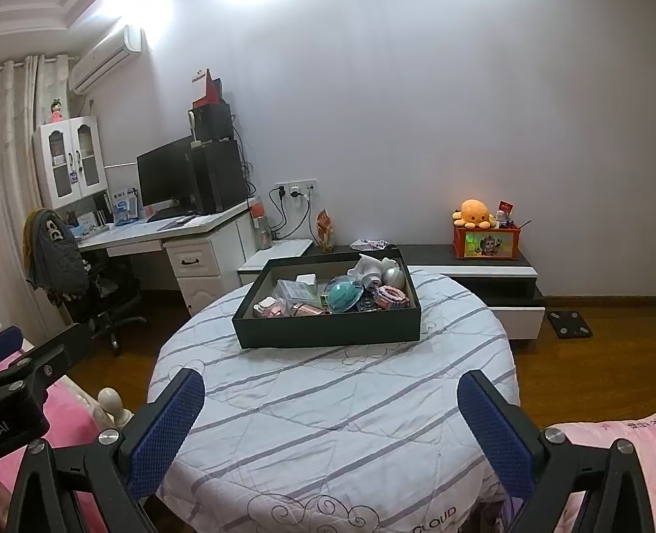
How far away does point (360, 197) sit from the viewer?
1.62m

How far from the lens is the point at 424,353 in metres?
0.39

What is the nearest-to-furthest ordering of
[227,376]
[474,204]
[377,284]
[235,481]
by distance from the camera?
[235,481]
[227,376]
[377,284]
[474,204]

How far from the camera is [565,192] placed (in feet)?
4.18

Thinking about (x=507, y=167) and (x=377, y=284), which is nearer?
(x=377, y=284)

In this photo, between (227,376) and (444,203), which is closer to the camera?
(227,376)

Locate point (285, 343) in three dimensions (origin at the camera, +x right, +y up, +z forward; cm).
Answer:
(-6.3, -11.6, 44.2)

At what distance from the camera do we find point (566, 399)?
90.4 cm

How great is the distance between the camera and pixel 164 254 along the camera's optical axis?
2.14 m

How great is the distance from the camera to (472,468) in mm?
225

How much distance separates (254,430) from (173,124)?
2.04 m

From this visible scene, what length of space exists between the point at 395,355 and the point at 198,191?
54.84 inches

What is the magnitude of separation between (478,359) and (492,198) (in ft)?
4.46

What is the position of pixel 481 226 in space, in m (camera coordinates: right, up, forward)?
(0.718, 0.197, 1.287)

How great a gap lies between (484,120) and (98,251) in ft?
7.93

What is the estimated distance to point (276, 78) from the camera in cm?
144.4

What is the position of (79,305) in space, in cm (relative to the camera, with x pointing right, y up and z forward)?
(-163.2, -22.1, 148.2)

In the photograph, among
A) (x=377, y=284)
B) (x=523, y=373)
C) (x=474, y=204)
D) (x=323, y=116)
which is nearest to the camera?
(x=377, y=284)

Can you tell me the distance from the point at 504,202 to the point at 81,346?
1.73m

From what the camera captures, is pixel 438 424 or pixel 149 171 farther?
pixel 149 171

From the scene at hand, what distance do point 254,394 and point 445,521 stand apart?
27.6 centimetres

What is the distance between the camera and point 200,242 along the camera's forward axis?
4.353 feet

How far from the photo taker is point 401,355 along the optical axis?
39.6 cm
